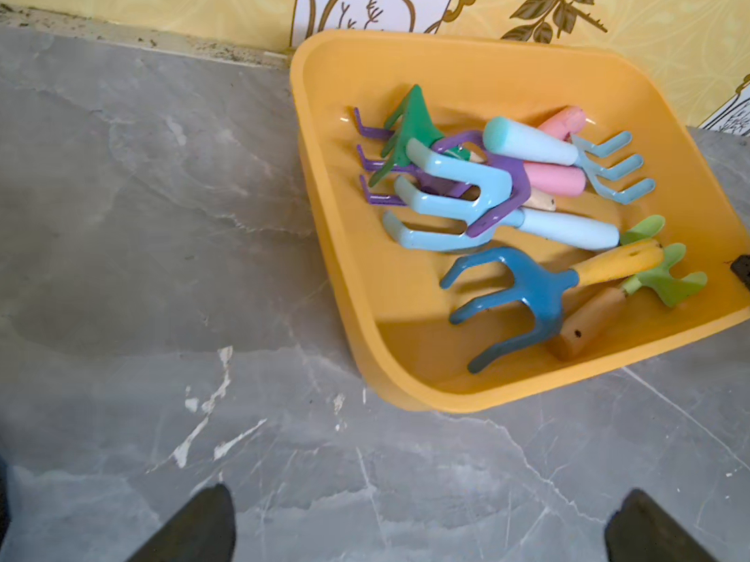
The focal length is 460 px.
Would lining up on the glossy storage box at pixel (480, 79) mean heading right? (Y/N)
Y

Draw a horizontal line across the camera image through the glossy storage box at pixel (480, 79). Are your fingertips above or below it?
below

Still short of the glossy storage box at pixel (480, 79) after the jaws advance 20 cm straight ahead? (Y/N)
Y

